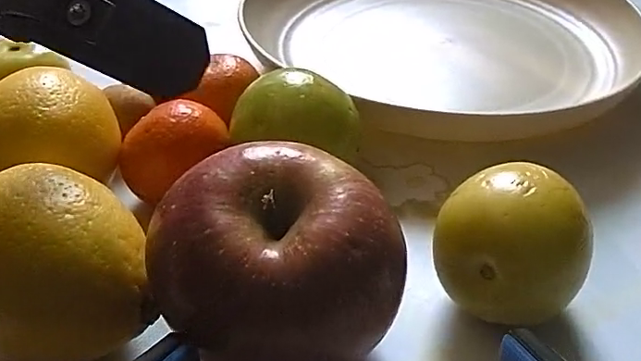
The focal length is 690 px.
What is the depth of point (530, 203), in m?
0.18
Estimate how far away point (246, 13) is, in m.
0.31
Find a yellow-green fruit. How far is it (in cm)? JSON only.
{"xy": [511, 242], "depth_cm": 17.8}
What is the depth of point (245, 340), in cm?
12.9
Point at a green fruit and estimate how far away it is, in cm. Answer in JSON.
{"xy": [294, 116], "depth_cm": 22.3}
